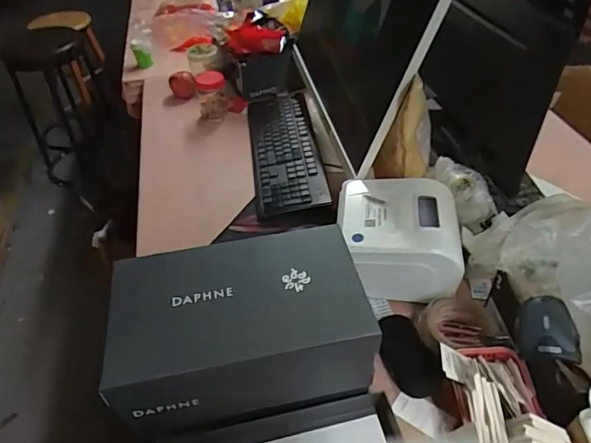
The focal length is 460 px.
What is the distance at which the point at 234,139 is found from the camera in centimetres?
110.7

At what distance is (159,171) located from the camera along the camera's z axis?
1.182m

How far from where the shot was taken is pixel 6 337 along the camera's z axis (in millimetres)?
1481

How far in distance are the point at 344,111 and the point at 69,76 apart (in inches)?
55.20

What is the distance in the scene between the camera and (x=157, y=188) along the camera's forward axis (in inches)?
45.85

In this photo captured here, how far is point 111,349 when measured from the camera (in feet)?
1.616

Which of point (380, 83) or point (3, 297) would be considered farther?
point (3, 297)

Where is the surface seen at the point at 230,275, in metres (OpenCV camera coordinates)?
(-0.079, 0.066, 0.560)

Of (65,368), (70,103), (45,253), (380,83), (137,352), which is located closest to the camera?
(137,352)

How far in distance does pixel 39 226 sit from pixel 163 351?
1.523 meters

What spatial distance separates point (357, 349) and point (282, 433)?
0.584 ft

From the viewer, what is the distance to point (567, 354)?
52.1cm

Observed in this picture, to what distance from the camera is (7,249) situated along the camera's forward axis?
164.7 centimetres

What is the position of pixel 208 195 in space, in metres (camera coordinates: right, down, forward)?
(-0.200, -0.061, 1.070)

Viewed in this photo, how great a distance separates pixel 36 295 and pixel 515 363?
1461mm

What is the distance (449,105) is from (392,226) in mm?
369

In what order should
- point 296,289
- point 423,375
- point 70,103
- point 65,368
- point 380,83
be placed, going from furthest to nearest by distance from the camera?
point 70,103 → point 65,368 → point 380,83 → point 423,375 → point 296,289

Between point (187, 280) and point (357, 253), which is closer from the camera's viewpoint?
point (187, 280)

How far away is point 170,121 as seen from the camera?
1183 millimetres

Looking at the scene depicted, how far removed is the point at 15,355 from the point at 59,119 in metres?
0.968

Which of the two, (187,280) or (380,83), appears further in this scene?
(380,83)

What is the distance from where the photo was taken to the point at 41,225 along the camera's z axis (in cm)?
175.8

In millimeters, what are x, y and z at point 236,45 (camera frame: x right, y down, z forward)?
(-142, -422, 1109)
